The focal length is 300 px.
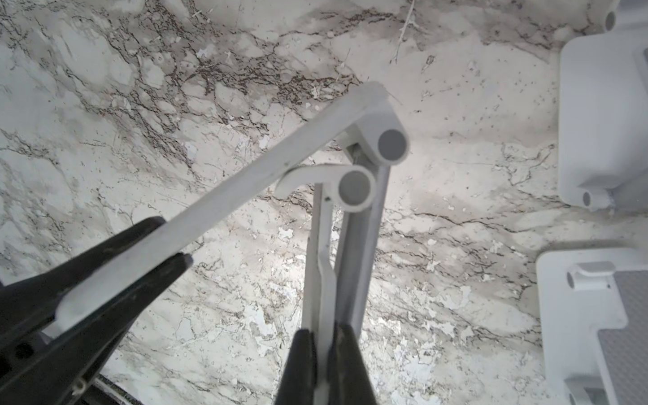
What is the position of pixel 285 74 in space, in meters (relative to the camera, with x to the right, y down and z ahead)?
(-0.034, -0.109, 0.265)

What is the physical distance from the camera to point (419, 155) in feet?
0.826

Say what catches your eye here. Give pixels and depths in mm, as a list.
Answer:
- long white leaf [255,169]: 84 mm
- plastic bracket [320,262]: 90 mm
- hinge barrels [392,144]: 86 mm

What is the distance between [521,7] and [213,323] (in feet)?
1.272

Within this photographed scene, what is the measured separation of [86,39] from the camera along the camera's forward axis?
31.0 centimetres

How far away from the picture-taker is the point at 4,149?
369 mm

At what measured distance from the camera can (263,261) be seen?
0.306 metres

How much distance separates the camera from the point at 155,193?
1.061ft

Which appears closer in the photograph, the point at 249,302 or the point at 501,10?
the point at 501,10

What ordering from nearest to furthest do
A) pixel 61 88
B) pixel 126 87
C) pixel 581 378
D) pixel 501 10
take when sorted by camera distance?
pixel 501 10
pixel 581 378
pixel 126 87
pixel 61 88

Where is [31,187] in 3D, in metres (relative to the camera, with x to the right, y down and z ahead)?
(-0.369, -0.018, 0.369)

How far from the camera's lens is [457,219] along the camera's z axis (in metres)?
0.254

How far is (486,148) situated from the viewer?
0.782 feet

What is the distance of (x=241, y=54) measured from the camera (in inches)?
10.67

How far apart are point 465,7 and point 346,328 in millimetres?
238

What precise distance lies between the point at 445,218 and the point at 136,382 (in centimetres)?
40.7

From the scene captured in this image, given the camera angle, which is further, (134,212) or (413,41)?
(134,212)

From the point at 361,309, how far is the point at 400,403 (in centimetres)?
25.7
